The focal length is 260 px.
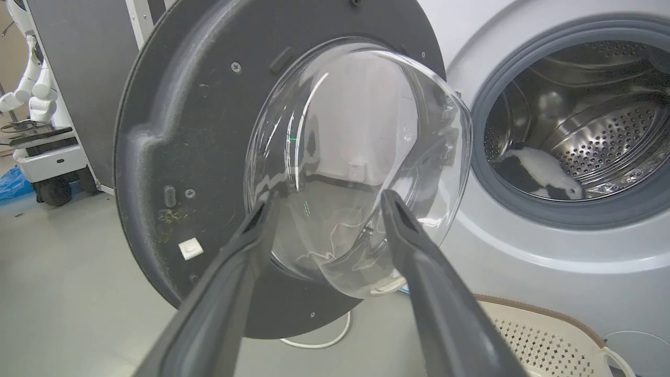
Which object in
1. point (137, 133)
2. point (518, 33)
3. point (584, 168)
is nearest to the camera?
point (137, 133)

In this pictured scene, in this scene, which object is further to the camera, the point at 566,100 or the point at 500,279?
the point at 566,100

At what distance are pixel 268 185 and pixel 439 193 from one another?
20.4 centimetres

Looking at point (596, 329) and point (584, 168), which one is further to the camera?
point (584, 168)

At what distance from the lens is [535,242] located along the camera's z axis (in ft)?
1.588

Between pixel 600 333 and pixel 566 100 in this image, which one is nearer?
pixel 600 333

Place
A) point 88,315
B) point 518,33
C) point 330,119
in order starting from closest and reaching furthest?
point 330,119 < point 518,33 < point 88,315

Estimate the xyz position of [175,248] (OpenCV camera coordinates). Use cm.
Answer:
(-13.0, 5.4, 20.8)

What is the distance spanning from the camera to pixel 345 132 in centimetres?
24.7

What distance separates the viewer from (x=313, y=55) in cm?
23.6

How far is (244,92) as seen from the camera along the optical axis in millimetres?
212

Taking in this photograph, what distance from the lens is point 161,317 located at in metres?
0.718

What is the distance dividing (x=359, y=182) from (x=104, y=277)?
3.640 feet

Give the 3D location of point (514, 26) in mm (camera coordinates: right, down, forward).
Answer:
(283, -245, 382)

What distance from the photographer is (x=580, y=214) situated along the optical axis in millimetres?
430

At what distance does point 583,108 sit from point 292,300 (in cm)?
85.0

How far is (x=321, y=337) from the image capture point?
2.088ft

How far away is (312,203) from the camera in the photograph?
0.243m

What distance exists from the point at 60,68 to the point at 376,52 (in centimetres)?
148.3

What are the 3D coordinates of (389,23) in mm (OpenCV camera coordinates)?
(65, -182, 288)

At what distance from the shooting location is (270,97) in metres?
0.226

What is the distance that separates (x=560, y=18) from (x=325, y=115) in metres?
0.399

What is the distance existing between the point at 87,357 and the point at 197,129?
2.778 feet
